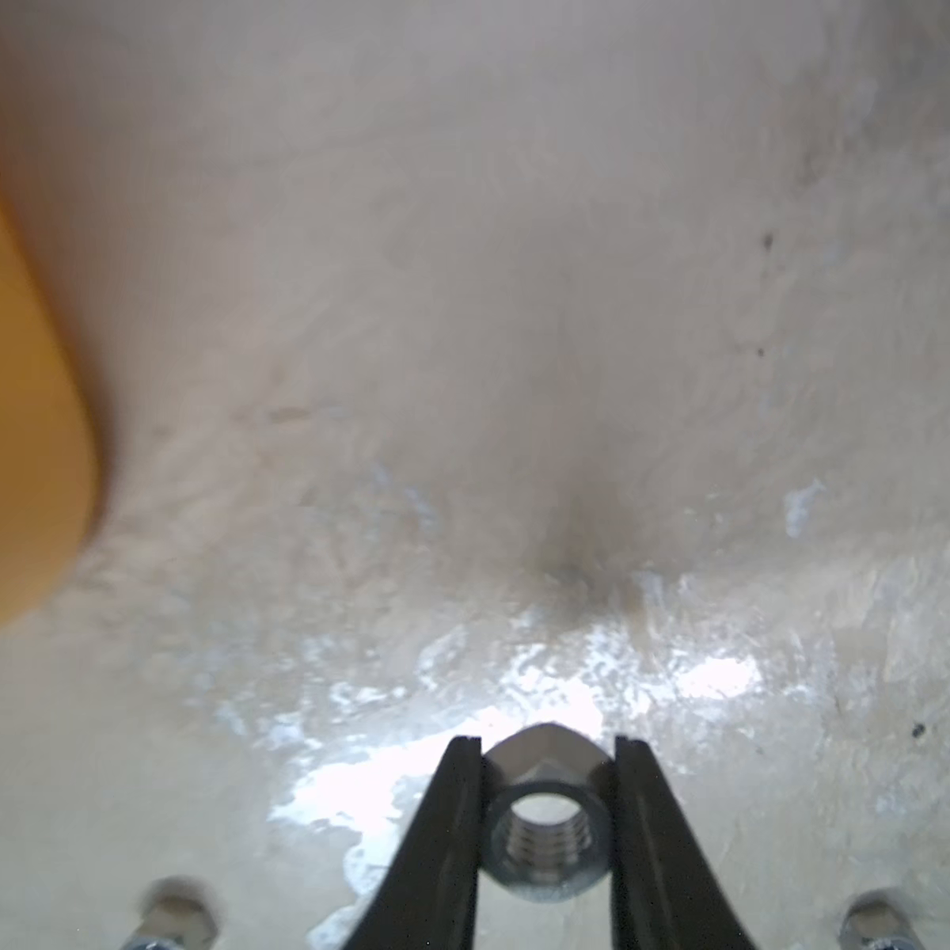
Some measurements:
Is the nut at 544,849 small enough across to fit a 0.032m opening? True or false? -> True.
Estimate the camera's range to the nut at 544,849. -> Roughly 8.3cm.
